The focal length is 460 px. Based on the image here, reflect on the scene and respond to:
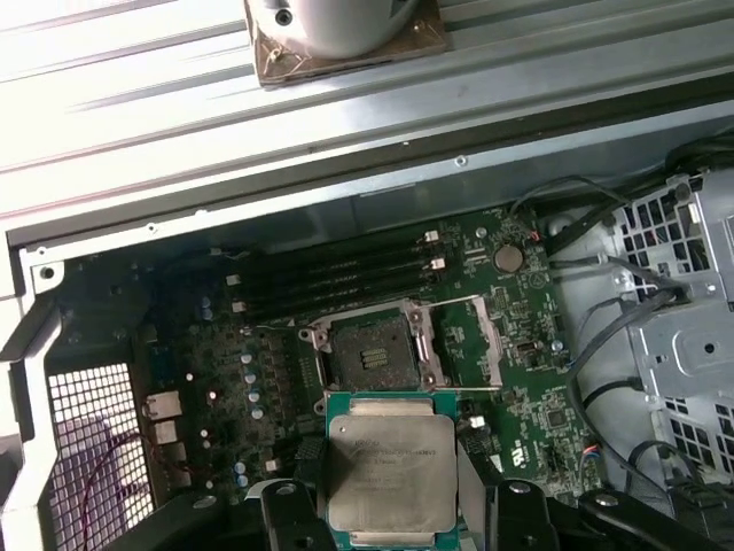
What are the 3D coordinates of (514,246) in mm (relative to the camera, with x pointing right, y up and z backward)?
(112, 26, -338)

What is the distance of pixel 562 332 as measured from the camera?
336mm

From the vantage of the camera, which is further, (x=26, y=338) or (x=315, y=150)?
(x=315, y=150)

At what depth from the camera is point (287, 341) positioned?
0.341 m

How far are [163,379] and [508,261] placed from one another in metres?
0.267

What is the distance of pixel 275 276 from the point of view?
0.345 meters

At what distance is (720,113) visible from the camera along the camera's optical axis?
0.193 m

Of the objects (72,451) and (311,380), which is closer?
(72,451)

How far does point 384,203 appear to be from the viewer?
271 millimetres

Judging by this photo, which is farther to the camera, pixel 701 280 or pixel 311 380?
pixel 311 380

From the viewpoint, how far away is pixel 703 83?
0.195 m

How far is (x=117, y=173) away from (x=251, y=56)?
148mm

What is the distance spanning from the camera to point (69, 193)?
371 millimetres

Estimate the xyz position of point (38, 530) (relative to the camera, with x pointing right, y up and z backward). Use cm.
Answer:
(-13.7, -10.5, -19.0)

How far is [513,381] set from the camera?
336 millimetres

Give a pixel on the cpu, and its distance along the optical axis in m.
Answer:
[390,470], 0.154 m

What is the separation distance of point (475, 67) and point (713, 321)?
256 millimetres

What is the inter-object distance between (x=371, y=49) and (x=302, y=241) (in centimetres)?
16.9
